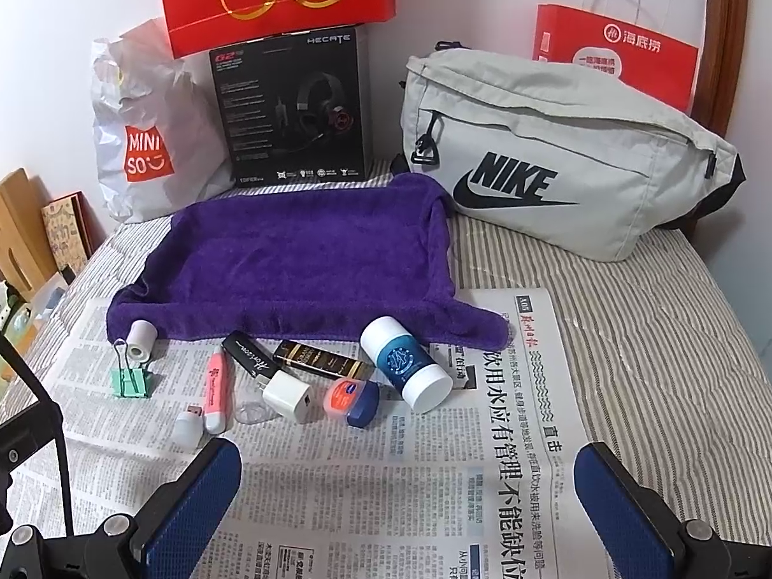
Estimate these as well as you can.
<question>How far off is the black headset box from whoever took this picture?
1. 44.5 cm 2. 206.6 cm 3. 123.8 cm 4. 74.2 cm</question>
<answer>1. 44.5 cm</answer>
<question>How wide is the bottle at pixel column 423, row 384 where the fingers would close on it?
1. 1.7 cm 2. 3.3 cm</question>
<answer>2. 3.3 cm</answer>
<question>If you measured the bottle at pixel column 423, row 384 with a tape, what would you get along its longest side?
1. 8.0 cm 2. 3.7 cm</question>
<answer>1. 8.0 cm</answer>
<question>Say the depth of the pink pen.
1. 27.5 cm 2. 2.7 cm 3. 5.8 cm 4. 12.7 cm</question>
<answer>1. 27.5 cm</answer>
